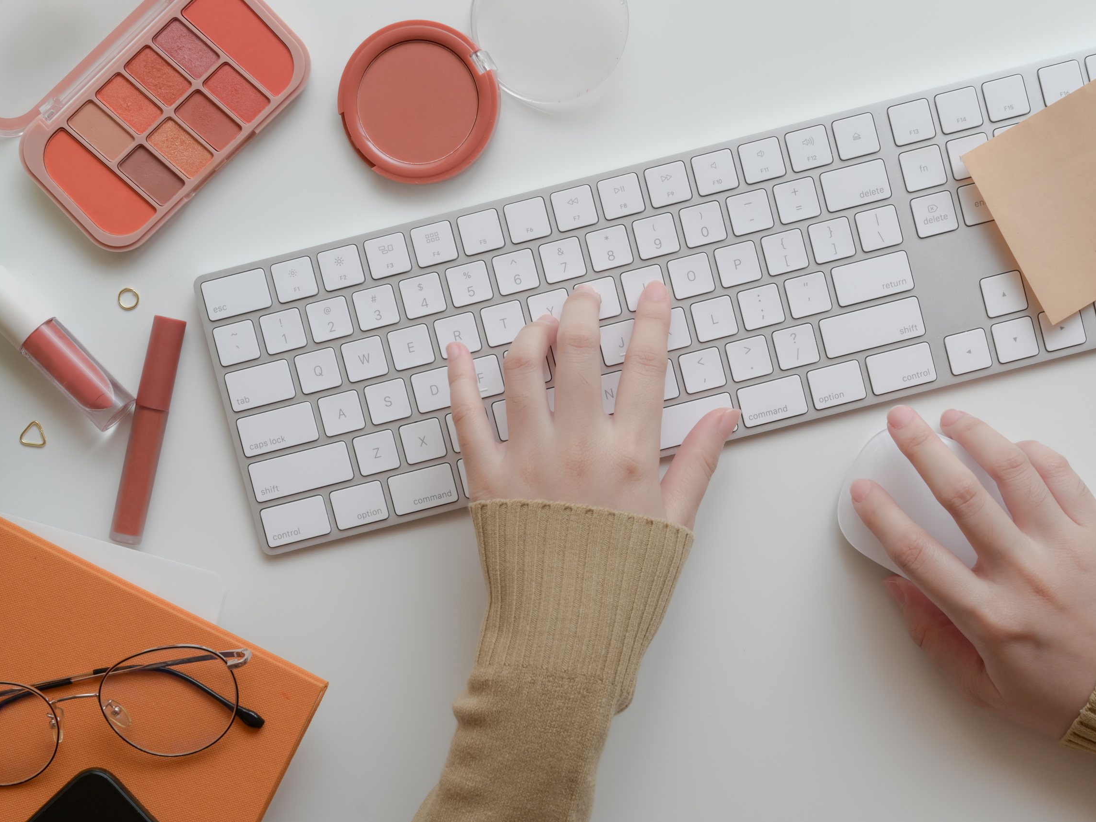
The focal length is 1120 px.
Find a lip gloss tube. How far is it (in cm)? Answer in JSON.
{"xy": [147, 429], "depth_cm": 44.9}
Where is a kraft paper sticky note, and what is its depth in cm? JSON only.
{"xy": [1087, 195], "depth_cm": 43.8}
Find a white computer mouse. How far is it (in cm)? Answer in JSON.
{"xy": [907, 497], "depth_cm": 44.4}
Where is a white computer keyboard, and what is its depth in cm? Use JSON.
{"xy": [742, 273], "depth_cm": 44.4}
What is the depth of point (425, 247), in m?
0.445
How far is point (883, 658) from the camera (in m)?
0.454
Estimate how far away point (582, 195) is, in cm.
44.7
